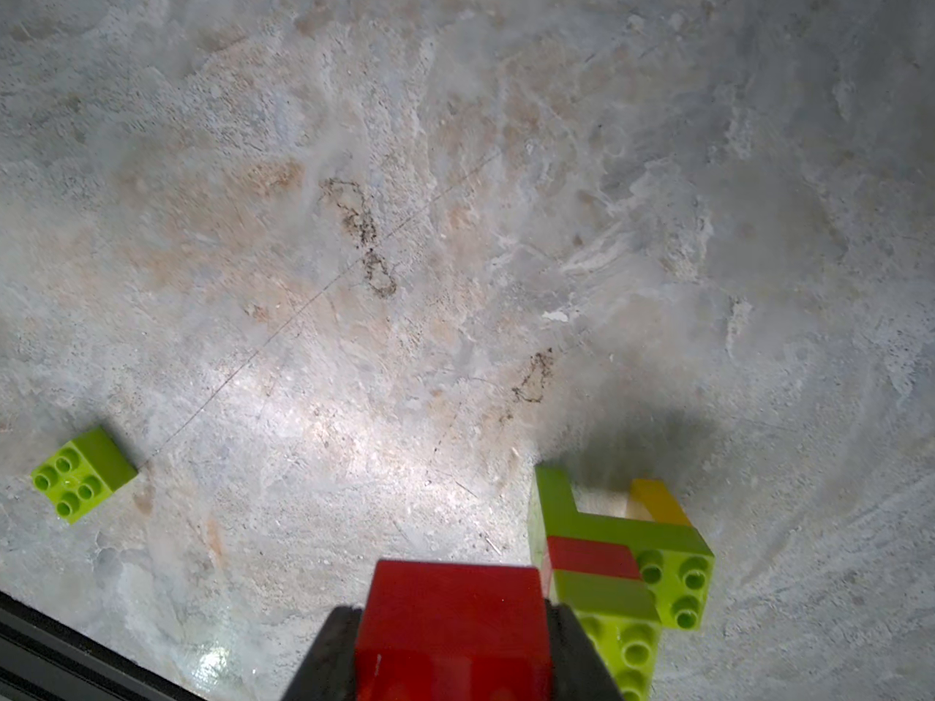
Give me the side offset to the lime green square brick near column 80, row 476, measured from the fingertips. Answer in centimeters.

18.4 cm to the left.

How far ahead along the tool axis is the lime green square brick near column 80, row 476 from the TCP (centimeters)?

~13.0 cm.

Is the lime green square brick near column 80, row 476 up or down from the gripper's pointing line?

Down.

